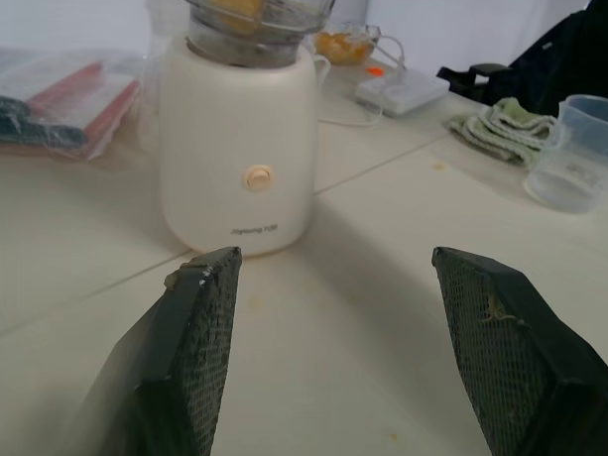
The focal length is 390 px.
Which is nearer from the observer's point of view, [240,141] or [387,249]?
[240,141]

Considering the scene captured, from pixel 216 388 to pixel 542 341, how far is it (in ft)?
0.194

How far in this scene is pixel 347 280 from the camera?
32.0cm

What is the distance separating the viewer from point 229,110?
10.20 inches

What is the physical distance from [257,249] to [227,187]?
6.1 centimetres

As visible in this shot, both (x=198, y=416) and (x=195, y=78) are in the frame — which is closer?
(x=198, y=416)

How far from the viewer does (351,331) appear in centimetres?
27.7

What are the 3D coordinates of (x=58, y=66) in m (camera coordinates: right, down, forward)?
(-0.288, -0.189, 0.448)

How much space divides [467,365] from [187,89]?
24.3 cm

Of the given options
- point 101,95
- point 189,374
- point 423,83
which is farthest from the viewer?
point 423,83

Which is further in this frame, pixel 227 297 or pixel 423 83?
pixel 423 83

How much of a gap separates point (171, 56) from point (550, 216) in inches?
17.05

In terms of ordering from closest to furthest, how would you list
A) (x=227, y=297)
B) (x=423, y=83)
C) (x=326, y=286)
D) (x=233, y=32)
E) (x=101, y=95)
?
(x=227, y=297), (x=233, y=32), (x=326, y=286), (x=101, y=95), (x=423, y=83)

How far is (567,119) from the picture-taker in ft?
1.369

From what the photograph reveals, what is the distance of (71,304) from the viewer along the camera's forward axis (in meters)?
0.271

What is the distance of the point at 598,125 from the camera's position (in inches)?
15.59

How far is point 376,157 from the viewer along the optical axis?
19.43 inches

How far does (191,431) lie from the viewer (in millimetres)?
63

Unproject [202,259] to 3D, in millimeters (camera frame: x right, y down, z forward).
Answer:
(-24, 7, 92)

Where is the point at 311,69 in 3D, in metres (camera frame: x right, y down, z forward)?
(0.006, -0.118, 0.289)

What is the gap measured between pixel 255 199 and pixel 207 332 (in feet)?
0.738

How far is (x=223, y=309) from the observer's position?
3.32 inches

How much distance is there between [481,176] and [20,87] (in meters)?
0.530
